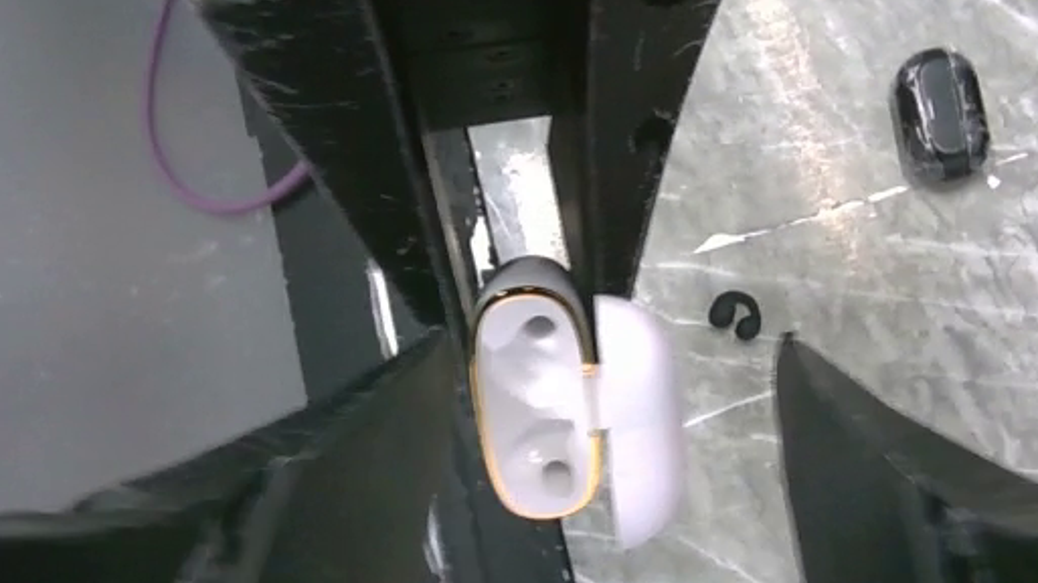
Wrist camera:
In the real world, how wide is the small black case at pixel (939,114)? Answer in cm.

~4.1 centimeters

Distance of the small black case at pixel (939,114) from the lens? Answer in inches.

~15.0 inches

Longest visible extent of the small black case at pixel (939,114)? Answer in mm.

~66 millimeters

